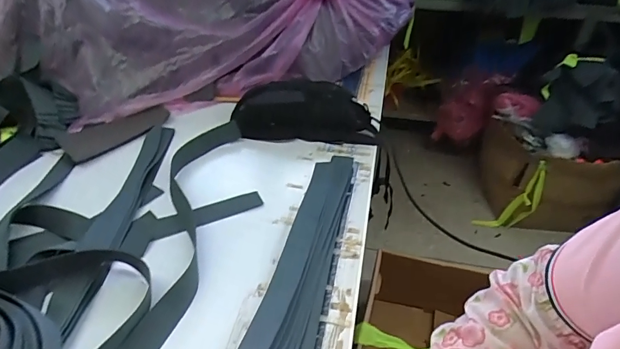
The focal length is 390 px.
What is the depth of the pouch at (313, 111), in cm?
82.7
